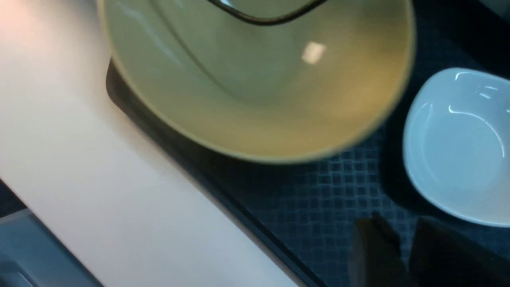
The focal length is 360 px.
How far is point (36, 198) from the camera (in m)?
0.315
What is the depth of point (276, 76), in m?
0.331
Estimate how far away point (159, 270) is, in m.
0.304
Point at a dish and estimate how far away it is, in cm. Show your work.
Location: (457, 122)
Opposite edges: (456, 68), (456, 216)
Span in pixels = 216 - 68 = 148 px
Physical span ≈ 12.6 cm
Distance = focal length · physical span / span in pixels = 360 · 12.6 / 148 = 30.6 cm
